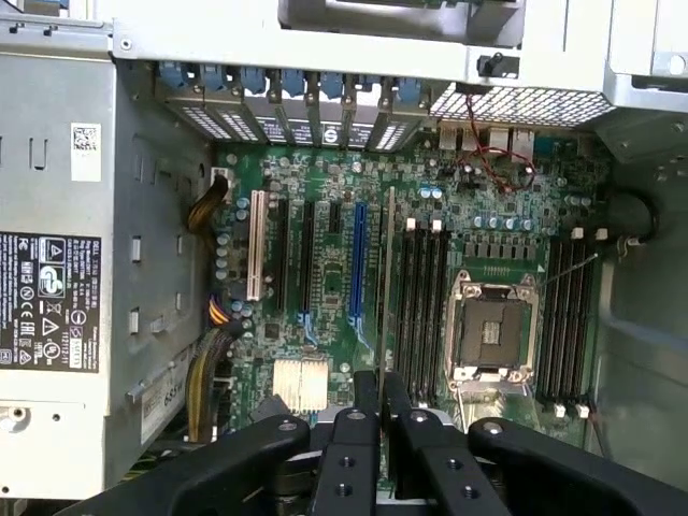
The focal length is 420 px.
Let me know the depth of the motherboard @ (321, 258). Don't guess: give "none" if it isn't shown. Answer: ~13.6 inches.
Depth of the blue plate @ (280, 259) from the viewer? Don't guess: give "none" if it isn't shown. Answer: none
